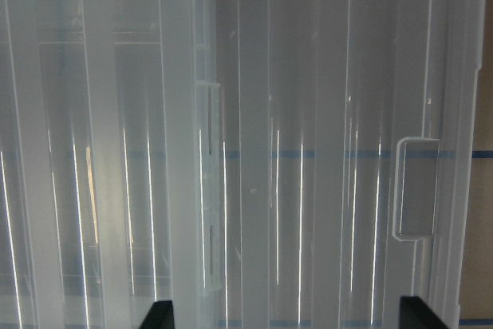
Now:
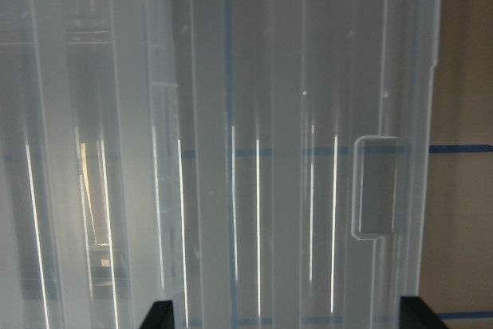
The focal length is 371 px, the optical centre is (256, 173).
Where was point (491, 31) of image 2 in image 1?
out of view
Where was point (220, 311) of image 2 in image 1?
[258, 311]
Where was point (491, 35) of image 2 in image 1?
out of view
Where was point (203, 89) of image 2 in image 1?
[246, 89]
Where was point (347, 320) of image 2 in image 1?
[386, 324]
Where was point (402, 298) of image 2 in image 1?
on the gripper
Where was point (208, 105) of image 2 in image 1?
[251, 104]
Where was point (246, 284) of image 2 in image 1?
[285, 285]
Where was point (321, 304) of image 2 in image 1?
[360, 307]
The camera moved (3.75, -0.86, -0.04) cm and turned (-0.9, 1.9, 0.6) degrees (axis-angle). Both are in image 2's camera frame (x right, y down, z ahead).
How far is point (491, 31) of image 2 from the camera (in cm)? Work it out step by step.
In image 1: out of view, so can't triangulate
Estimated depth ~ 46.1 cm
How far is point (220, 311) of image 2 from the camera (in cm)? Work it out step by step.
In image 1: (258, 311)
Lens distortion: small
With the camera's turn undone = (258, 311) rotated by (0.9, -1.9, -0.6) degrees = (247, 304)
Parallax in x = 247 - 220 = 27 px
Pixels from centre = 247 - 256 = -9 px
Depth = (focal length * move right - pixels from centre * move ahead) / parallax = (371 * 3.75 - (-9) * (-0.04)) / 27 = (1391.25 - 0.36) / 27 = 1390.89 / 27 = 51.5 cm
